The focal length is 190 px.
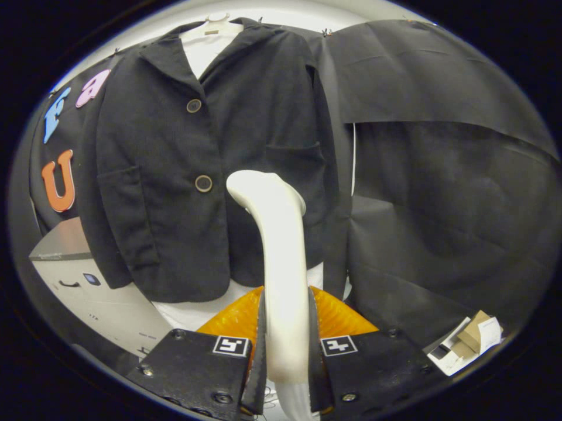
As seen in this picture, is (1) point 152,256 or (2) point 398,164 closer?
(1) point 152,256

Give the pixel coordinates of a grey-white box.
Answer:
(85, 280)

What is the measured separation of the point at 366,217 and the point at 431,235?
32.2 centimetres

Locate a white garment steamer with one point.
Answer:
(276, 245)

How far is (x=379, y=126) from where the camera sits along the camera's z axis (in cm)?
61.2

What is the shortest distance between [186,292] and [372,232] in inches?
30.90

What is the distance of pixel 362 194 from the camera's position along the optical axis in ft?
2.635

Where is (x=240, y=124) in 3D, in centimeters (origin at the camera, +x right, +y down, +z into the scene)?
(-5.6, -13.4, 22.7)

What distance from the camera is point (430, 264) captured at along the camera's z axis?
552mm

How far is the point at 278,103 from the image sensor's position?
0.777ft

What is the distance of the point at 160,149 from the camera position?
0.196 metres

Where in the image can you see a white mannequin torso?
[205, 47]

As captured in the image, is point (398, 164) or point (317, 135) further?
point (398, 164)

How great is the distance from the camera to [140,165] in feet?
0.618

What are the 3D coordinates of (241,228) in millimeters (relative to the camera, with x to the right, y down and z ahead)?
(-54, 28, 255)

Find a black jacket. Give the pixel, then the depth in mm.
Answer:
(191, 158), 212 mm

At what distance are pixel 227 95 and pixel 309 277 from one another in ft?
1.182

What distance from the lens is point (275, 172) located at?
251mm

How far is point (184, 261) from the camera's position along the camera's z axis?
0.236m

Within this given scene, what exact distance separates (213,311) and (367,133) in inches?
33.83

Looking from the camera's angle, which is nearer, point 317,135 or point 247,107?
point 247,107
